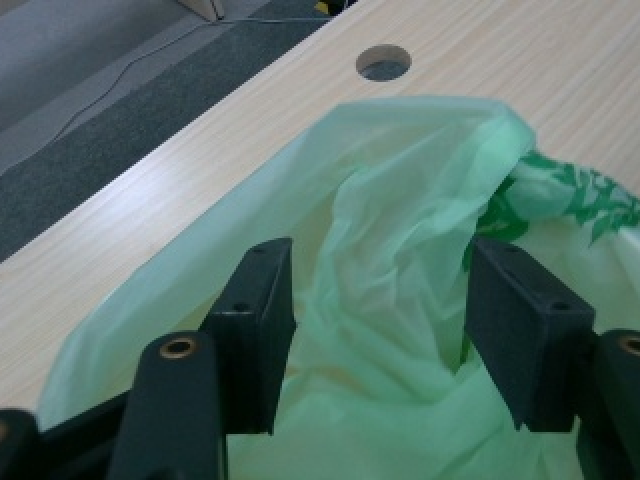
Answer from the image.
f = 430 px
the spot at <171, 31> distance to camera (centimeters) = 158
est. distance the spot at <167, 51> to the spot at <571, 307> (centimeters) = 170
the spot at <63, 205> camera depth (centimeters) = 124
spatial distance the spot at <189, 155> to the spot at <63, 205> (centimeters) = 106
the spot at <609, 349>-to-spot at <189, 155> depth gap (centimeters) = 30
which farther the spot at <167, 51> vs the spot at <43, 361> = spot at <167, 51>
